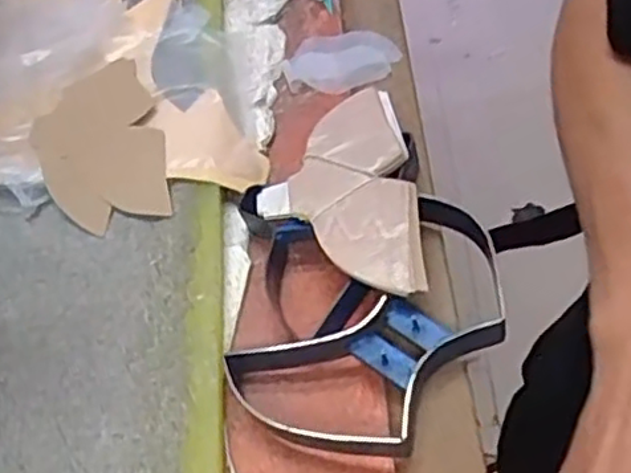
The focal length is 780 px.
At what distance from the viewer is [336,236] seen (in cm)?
54.2

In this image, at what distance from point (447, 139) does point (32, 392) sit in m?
1.45

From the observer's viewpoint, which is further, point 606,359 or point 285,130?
point 285,130

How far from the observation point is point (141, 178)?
23.93 inches

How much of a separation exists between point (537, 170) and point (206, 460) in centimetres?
141.2

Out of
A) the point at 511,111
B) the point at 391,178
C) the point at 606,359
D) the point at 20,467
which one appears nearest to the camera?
the point at 606,359

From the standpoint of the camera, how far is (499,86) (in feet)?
6.30

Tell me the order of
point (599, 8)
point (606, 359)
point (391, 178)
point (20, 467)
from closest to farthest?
point (606, 359), point (599, 8), point (20, 467), point (391, 178)

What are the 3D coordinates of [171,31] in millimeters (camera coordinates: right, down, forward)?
(-132, -188, 697)

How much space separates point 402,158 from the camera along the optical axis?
56.6 cm

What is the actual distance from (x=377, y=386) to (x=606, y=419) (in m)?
0.23

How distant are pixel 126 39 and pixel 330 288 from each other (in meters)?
0.31

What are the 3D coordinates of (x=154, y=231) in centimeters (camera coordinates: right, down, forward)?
(-12.4, -0.4, 58.9)

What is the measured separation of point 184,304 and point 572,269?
1.519ft

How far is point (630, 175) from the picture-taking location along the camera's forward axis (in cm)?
38.4

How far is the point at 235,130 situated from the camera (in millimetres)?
638

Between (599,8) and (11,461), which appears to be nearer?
(599,8)

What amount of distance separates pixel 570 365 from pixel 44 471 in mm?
565

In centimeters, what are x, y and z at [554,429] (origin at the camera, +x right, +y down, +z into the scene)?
(25.6, 20.8, 86.2)

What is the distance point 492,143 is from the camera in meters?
1.81

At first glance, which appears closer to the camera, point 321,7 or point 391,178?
point 391,178

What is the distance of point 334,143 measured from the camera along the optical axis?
1.918 ft

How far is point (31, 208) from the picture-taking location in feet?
1.98
